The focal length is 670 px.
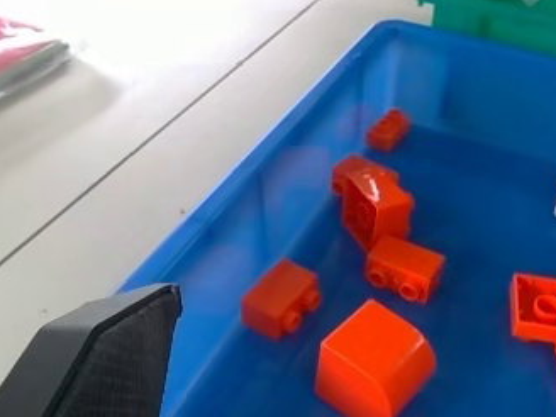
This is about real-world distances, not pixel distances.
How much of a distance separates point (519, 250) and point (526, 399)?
9.0 cm

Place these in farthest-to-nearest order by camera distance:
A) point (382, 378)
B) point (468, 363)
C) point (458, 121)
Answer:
point (458, 121) → point (468, 363) → point (382, 378)

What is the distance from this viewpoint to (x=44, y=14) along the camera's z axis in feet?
1.733

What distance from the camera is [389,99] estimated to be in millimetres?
399

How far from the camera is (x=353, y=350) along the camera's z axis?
23.0 centimetres

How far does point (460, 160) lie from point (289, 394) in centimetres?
18.9

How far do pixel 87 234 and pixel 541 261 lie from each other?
0.217 metres

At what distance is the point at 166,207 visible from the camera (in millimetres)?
343

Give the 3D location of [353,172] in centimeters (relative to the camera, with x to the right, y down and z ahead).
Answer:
(3.7, -1.7, 32.1)

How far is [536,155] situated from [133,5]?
33.8 centimetres

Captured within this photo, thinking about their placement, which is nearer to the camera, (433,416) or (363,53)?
(433,416)

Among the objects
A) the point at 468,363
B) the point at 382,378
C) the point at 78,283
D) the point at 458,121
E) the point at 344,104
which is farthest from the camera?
the point at 458,121

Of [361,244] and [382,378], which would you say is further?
[361,244]

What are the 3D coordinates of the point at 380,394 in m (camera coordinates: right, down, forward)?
(0.035, 0.064, 0.222)

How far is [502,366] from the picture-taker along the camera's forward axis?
10.04 inches

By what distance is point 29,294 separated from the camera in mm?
298

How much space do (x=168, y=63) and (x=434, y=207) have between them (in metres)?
0.227

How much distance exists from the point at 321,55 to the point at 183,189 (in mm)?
184

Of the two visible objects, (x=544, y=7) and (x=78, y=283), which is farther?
(x=544, y=7)

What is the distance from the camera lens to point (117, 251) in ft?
1.039

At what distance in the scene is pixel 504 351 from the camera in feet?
0.855

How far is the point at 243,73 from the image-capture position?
1.517ft

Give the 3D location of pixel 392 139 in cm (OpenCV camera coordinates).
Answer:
(6.5, -3.8, 37.5)
